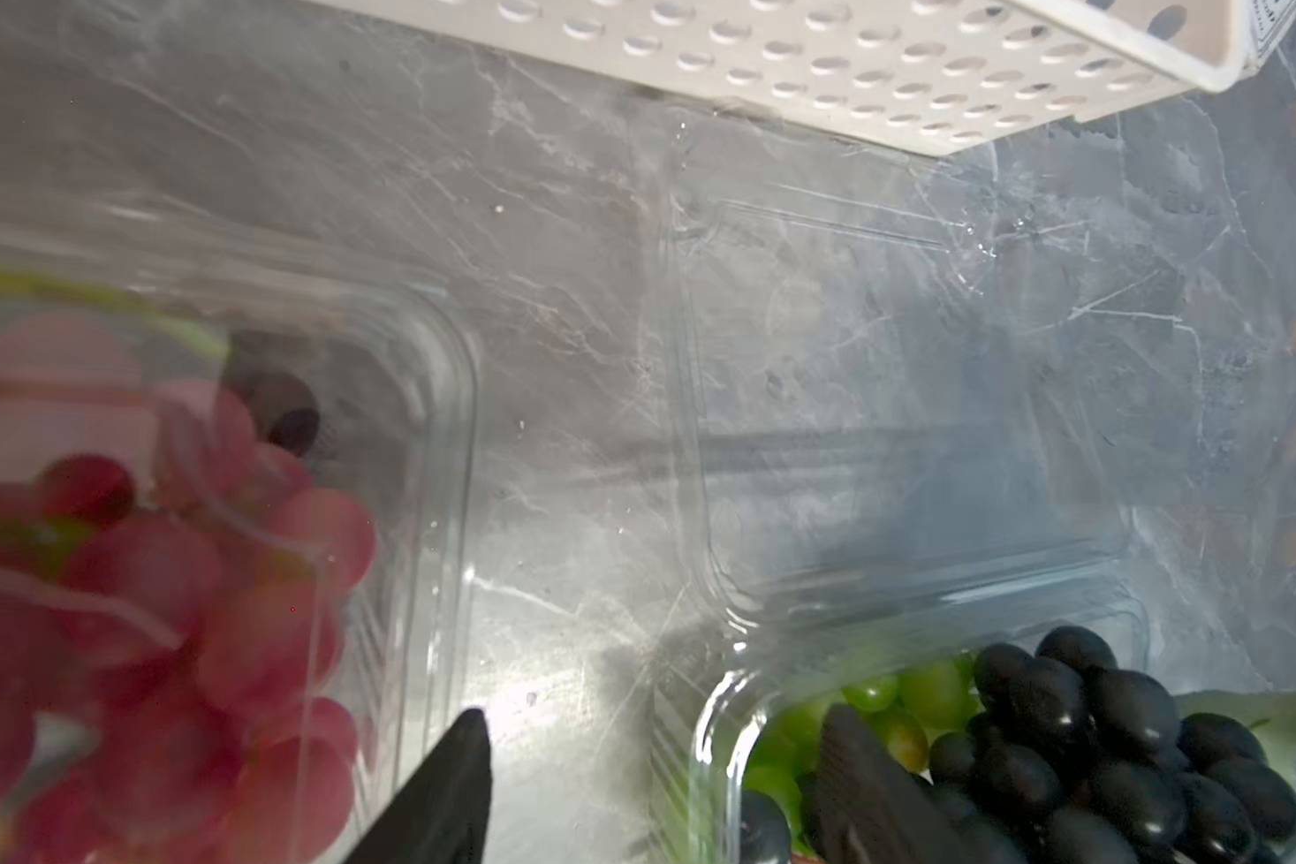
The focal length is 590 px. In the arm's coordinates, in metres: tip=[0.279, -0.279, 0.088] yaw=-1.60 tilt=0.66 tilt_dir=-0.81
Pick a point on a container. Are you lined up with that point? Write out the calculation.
Container: pixel (310, 362)
Spot straight below the gripper: (532, 604)
Offset right in the image ≈ -0.050 m
Offset up in the image ≈ 0.060 m
Image right, in the arm's axes = (cos(yaw), sin(yaw)) = (cos(-1.60), sin(-1.60)) = (-0.029, -1.000)
Image up, in the arm's axes = (-sin(yaw), cos(yaw)) = (1.000, -0.029)
Move = offset right · image right + offset up · image up = -0.050 · (-0.029, -1.000) + 0.060 · (1.000, -0.029) = (0.061, 0.048) m
New position = tip + move = (0.279, -0.279) + (0.061, 0.048) = (0.340, -0.231) m
Distance to move = √(0.061² + 0.048²) = 0.078 m
Lined up (within 0.02 m)? 0.078 ≥ 0.02, so no
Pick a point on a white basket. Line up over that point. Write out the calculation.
White basket: pixel (834, 5)
Spot straight below the gripper: (532, 604)
Offset right in the image ≈ 0.048 m
Offset up in the image ≈ 0.128 m
Image right, in the arm's axes = (cos(yaw), sin(yaw)) = (cos(-1.60), sin(-1.60)) = (-0.029, -1.000)
Image up, in the arm's axes = (-sin(yaw), cos(yaw)) = (1.000, -0.029)
Move = offset right · image right + offset up · image up = 0.048 · (-0.029, -1.000) + 0.128 · (1.000, -0.029) = (0.127, -0.052) m
New position = tip + move = (0.279, -0.279) + (0.127, -0.052) = (0.406, -0.331) m
Distance to move = √(0.127² + (-0.052)²) = 0.137 m
Lined up to begin with (within 0.02 m)? 0.137 ≥ 0.02, so no
